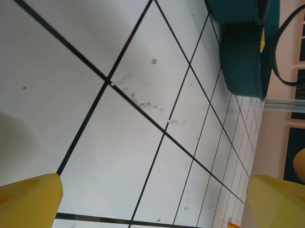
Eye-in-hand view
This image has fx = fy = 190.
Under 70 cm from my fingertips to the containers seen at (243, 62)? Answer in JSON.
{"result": true}
